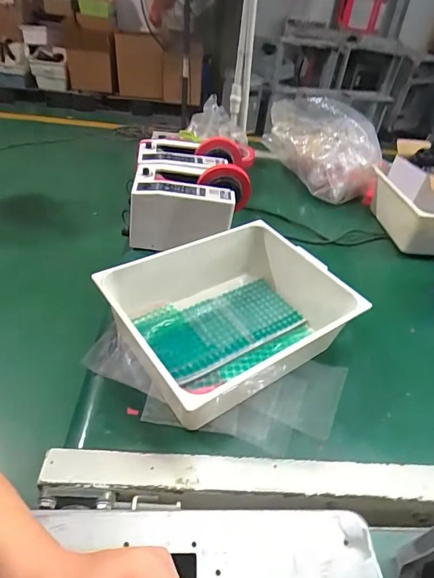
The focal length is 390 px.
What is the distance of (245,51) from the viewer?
1.094 meters

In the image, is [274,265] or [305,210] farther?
[305,210]

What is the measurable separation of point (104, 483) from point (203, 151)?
733 millimetres

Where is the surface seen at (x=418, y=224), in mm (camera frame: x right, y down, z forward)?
(470, -150, 905)

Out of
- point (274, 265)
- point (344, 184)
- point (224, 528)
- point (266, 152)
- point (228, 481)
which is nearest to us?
point (224, 528)

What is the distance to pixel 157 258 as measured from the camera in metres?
0.668

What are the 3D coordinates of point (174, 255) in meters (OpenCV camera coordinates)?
(-0.075, -0.060, 0.686)

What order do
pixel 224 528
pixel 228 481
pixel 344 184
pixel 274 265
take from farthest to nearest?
pixel 344 184, pixel 274 265, pixel 228 481, pixel 224 528

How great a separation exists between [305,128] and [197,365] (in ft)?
2.908

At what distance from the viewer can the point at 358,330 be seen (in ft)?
2.526

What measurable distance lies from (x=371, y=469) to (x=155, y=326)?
0.402 meters

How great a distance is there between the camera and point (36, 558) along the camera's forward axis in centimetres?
22.0

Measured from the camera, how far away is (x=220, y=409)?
57.8 cm

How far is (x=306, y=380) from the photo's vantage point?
2.110 ft

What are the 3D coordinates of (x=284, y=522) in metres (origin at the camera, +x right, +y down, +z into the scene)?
(0.064, 0.222, 0.368)

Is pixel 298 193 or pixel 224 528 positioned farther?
pixel 298 193

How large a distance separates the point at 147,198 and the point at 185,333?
292 millimetres

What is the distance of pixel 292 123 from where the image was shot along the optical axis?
1.190 metres

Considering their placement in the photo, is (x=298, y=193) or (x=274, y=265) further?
(x=298, y=193)

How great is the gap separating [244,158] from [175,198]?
0.513 metres

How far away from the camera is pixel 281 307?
744 millimetres

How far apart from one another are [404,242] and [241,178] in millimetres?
441

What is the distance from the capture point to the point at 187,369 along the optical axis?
0.621 meters
